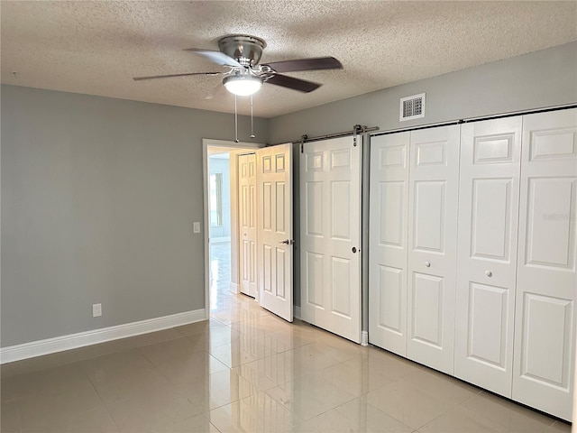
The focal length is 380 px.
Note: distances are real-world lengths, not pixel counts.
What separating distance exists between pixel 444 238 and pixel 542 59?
1.38 m

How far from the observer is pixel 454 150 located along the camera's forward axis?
2934 millimetres

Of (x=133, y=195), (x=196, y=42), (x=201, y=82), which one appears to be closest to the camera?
(x=196, y=42)

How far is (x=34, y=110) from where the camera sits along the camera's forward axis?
340cm

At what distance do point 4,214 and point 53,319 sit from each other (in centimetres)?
105

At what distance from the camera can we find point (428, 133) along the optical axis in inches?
122

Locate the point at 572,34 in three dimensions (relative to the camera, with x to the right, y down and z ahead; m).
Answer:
(1.66, -1.06, 2.24)

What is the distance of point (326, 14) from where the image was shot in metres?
1.98

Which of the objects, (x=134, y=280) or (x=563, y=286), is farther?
(x=134, y=280)

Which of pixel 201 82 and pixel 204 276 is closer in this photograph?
pixel 201 82

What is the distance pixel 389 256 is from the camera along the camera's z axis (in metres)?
3.48

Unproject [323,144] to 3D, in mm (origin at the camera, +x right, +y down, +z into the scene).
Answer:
(358, -740, 3969)

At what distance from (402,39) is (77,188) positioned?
3093 millimetres

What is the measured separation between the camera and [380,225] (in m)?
3.54

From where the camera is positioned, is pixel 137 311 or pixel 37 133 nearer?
pixel 37 133

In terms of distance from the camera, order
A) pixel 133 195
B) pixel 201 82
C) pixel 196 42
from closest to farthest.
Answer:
pixel 196 42 < pixel 201 82 < pixel 133 195

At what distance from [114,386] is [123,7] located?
2.62m

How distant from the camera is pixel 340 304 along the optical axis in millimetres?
3914

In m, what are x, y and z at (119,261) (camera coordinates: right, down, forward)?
(-1.71, 0.45, 3.89)

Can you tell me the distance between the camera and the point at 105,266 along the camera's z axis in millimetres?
3818

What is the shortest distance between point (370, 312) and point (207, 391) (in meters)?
1.66

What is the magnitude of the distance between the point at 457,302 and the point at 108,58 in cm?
310

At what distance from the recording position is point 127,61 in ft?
8.81
